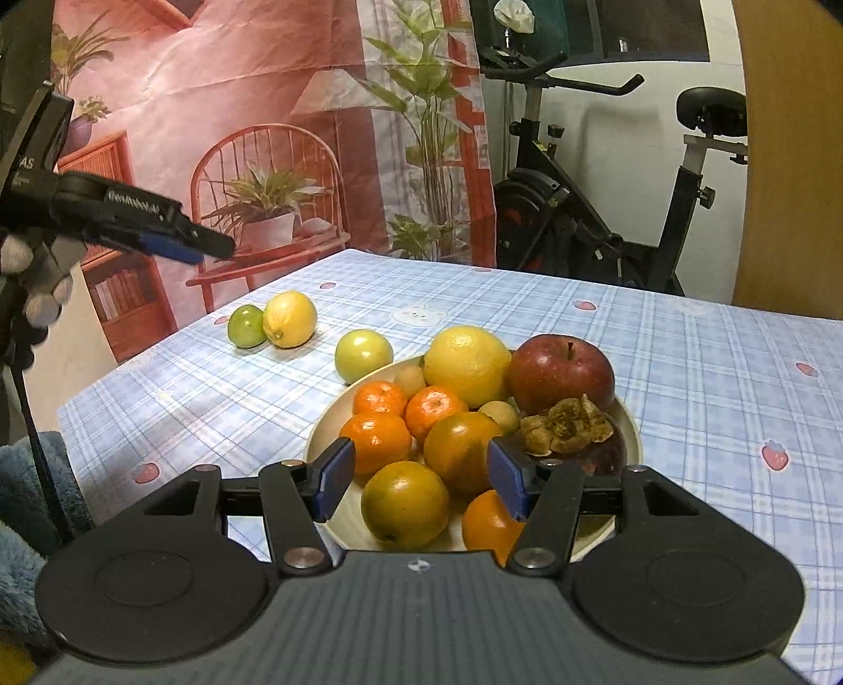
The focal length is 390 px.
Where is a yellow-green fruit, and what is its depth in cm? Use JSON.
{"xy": [364, 356], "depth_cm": 29.8}
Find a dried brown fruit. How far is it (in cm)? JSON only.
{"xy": [567, 424], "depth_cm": 16.9}
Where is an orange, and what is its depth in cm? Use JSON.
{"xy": [406, 504], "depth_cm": 14.2}
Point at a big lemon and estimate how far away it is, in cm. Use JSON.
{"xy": [467, 364], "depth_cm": 24.8}
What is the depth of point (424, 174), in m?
1.072
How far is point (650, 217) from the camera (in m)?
1.118
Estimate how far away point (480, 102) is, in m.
1.051
